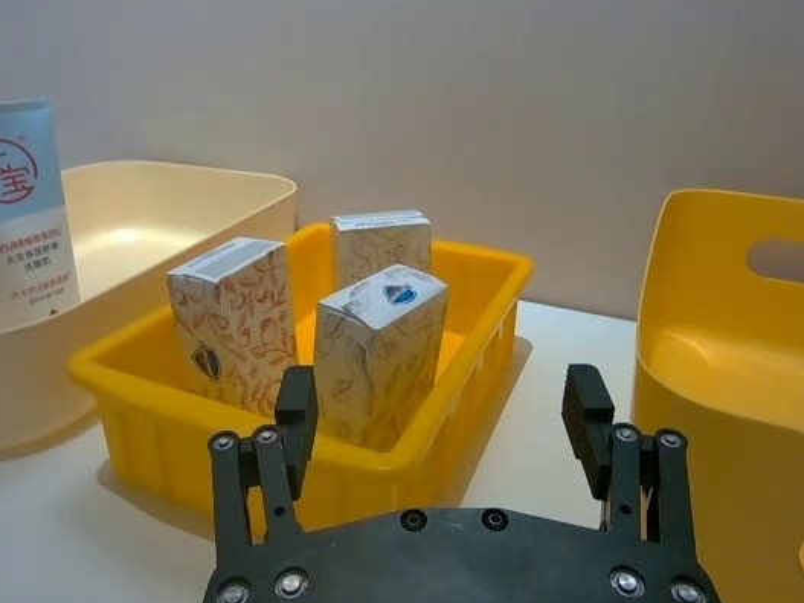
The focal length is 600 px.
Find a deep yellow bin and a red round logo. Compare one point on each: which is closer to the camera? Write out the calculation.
Deep yellow bin: pixel (771, 368), depth ≈ 42.9 cm
Red round logo: pixel (0, 165), depth ≈ 34.6 cm
Comparison: 34.6 < 42.9
Closer: red round logo
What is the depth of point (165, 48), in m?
0.58
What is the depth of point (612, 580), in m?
0.11
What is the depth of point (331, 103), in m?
0.53
